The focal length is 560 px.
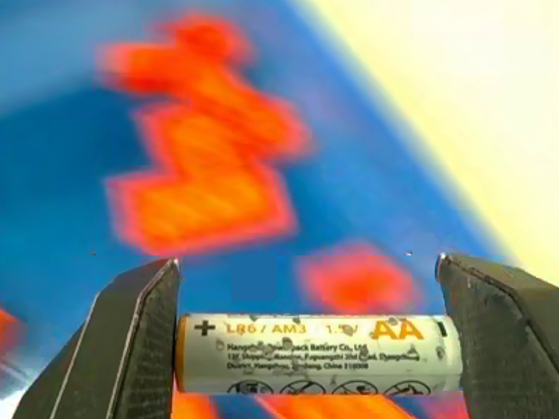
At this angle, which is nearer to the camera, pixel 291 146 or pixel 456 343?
pixel 456 343

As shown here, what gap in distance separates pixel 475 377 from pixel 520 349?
1.6 centimetres

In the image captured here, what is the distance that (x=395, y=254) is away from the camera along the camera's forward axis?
8.33 inches

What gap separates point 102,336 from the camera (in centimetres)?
6.9

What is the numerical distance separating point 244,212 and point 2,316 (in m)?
0.10

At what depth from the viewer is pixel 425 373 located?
9.1cm

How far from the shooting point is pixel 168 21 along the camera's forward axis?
27.3 cm

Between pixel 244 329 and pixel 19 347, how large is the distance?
0.14 m

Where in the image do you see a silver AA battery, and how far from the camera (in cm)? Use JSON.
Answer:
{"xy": [316, 351], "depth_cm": 9.2}

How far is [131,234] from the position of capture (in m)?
0.22

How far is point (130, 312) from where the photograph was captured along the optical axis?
75 mm

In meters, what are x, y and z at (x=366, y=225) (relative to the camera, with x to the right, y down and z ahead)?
(0.033, 0.006, 0.219)

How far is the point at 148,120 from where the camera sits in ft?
0.81

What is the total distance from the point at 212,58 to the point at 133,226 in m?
0.09

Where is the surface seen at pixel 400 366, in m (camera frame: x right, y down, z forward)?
(0.019, 0.025, 0.091)

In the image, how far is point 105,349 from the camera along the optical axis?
0.219ft

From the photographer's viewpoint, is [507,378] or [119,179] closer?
[507,378]

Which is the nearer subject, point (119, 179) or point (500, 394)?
point (500, 394)
